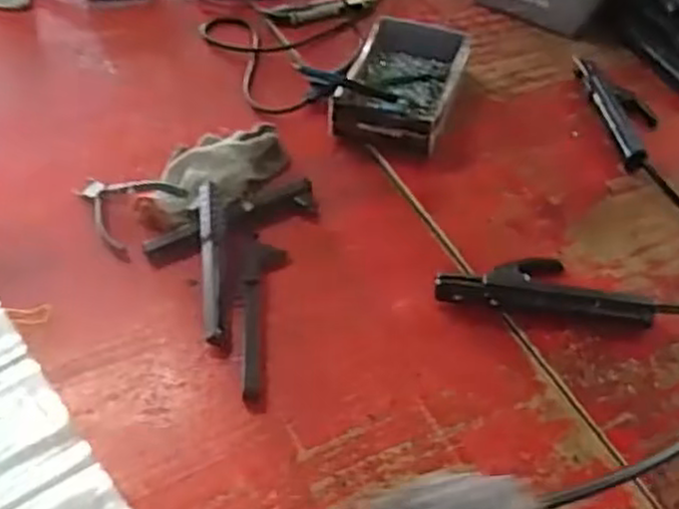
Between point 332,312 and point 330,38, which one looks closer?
point 332,312

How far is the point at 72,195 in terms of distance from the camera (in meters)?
0.80

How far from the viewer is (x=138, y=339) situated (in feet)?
2.22

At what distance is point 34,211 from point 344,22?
486mm

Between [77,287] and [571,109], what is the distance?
0.59 m

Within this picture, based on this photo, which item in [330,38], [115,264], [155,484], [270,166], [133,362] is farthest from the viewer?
[330,38]

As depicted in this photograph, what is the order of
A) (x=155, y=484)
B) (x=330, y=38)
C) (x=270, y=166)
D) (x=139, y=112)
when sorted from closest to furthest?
(x=155, y=484) < (x=270, y=166) < (x=139, y=112) < (x=330, y=38)

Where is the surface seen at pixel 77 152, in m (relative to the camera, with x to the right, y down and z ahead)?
(-0.290, -0.112, 0.861)

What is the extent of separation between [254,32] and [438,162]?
0.36 m

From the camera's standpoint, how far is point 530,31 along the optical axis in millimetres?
1030

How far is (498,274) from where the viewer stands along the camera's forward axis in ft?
2.24

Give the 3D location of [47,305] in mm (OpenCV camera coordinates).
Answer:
(-264, 47, 701)

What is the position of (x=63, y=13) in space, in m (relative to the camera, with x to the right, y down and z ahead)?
(-0.381, -0.334, 1.083)

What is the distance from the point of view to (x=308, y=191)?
796mm

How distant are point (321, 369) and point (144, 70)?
1.748 feet

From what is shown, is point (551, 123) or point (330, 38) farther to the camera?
point (330, 38)

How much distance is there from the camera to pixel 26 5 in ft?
3.58

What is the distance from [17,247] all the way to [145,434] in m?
0.26

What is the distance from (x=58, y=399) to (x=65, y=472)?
0.07 metres

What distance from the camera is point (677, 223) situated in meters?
0.76

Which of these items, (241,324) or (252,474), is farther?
(241,324)

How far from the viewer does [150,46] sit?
1023 millimetres

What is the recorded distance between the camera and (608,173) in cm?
81.1
